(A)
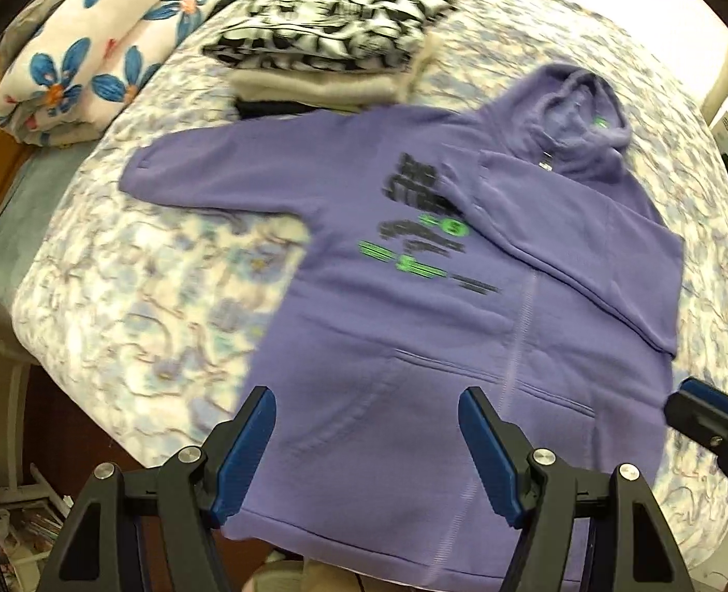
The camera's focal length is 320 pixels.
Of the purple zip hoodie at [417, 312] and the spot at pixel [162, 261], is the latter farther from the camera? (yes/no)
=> yes
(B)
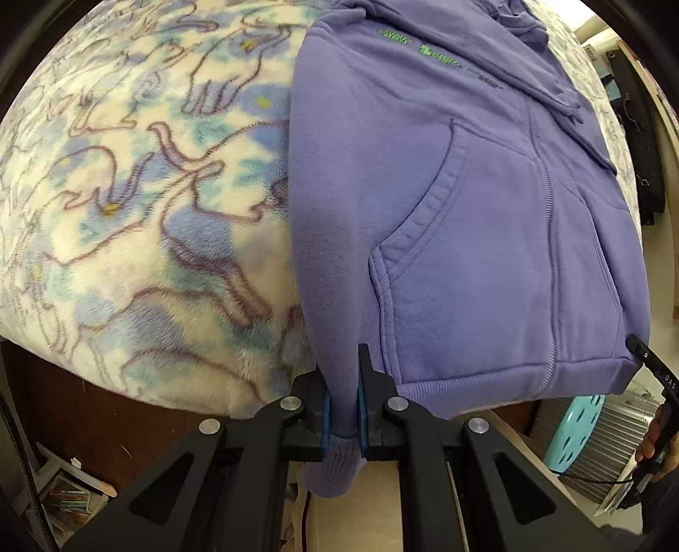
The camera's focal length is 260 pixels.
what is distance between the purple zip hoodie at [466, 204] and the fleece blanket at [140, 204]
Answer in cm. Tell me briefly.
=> My estimate is 20.3 cm.
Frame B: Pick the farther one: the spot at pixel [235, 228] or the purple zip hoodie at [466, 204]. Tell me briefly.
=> My answer is the purple zip hoodie at [466, 204].
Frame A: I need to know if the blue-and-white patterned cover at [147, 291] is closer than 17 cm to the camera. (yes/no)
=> no
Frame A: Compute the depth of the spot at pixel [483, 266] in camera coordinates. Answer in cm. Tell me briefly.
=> Approximately 31.8 cm.
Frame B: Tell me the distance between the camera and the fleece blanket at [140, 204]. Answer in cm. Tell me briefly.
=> Roughly 11.5 cm.
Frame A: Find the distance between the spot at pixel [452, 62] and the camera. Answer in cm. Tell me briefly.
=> 42.7 cm.
